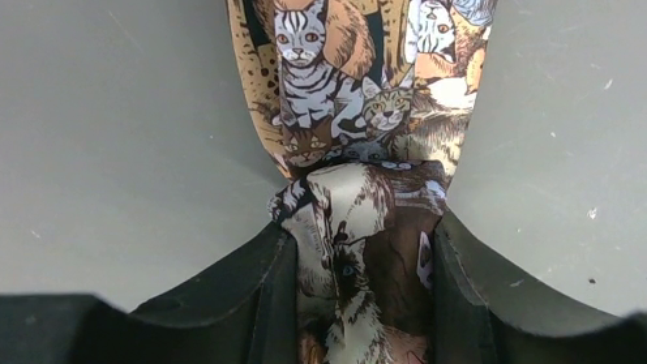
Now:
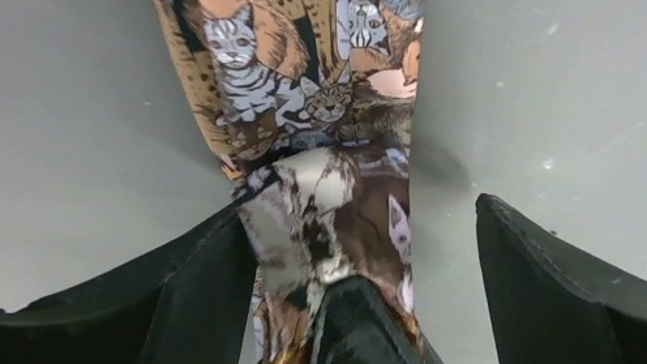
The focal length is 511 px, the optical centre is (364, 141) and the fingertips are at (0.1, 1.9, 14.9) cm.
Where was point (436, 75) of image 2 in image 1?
[490, 116]
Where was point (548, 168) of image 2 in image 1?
[593, 218]
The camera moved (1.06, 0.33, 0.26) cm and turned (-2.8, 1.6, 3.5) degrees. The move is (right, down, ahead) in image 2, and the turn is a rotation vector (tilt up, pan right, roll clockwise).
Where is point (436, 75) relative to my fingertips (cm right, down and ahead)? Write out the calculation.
Same point in image 1: (490, 116)
Lens distortion: small
Without the rotation = (490, 116) rotated by (2.8, -1.6, -3.5) degrees = (473, 84)
Disparity in x = 473 − 436 = 37 px
Pixels from centre = 473 − 364 = 109 px
Depth = (focal length × move right − pixels from centre × move ahead) ÷ disparity = (511 × 1.06 − 109 × 0.26) ÷ 37 = (541.66 − 28.34) ÷ 37 = 513.32 ÷ 37 = 13.9 cm
Right of the camera = (x − centre x) × depth ÷ focal length = (436 − 364) × 13.9 ÷ 511 = 2.0 cm
Down from the camera = (y − centre y) × depth ÷ focal length = (75 − 141) × 13.9 ÷ 511 = -1.8 cm
From the fingertips = (right, down, depth) − fingertips = (2.0, -1.8, 13.9) − (0.1, 1.9, 14.9) = (1.9, -3.7, -1.0) cm
Between the fingers? no
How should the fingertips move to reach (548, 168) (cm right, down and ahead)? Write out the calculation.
Same point in image 1: (593, 218)
Lens distortion: small
Without the rotation = (593, 218) rotated by (2.8, -1.6, -3.5) degrees = (578, 178)
Disparity in x = 578 − 548 = 30 px
Pixels from centre = 578 − 364 = 214 px
Depth = (focal length × move right − pixels from centre × move ahead) ÷ disparity = (511 × 1.06 − 214 × 0.26) ÷ 30 = (541.66 − 55.64) ÷ 30 = 486.02 ÷ 30 = 16.2 cm
Right of the camera = (x − centre x) × depth ÷ focal length = (548 − 364) × 16.2 ÷ 511 = 5.8 cm
Down from the camera = (y − centre y) × depth ÷ focal length = (168 − 141) × 16.2 ÷ 511 = 0.9 cm
From the fingertips = (right, down, depth) − fingertips = (5.8, 0.9, 16.2) − (0.1, 1.9, 14.9) = (5.7, -1.0, 1.3) cm
Between the fingers? no
